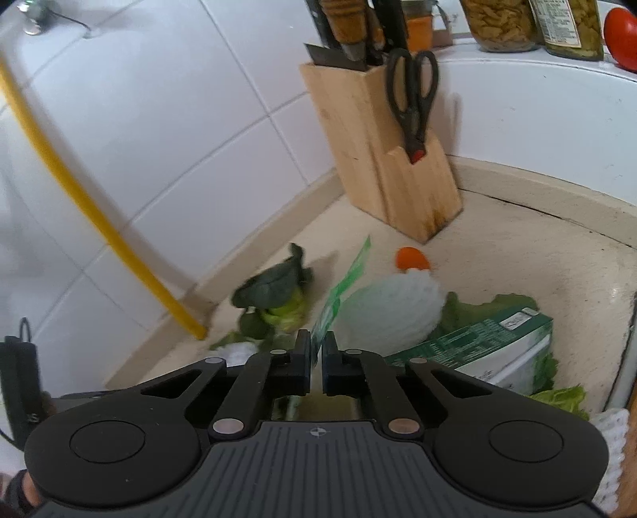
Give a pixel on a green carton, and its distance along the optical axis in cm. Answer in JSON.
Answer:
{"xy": [486, 343], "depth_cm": 14.9}

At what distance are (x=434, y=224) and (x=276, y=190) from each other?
0.225m

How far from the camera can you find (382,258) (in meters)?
0.331

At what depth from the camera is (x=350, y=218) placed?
41.0 centimetres

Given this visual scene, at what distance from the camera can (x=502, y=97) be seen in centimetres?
22.5

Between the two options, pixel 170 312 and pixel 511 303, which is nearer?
pixel 511 303

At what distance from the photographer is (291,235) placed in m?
0.438

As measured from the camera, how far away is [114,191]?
0.289 metres

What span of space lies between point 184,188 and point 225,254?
11.1 centimetres

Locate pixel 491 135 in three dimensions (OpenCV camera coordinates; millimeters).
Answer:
(195, -151, 270)

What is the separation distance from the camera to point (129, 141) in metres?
0.277

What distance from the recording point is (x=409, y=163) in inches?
10.75

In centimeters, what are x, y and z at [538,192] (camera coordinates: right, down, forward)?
(24.0, -8.4, 25.2)

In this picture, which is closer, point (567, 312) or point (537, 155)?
point (567, 312)

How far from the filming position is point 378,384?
0.075 meters

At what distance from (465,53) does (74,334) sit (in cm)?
61.3

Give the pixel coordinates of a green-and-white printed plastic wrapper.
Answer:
[333, 301]

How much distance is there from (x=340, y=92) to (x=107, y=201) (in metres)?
0.290

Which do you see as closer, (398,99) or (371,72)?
(371,72)
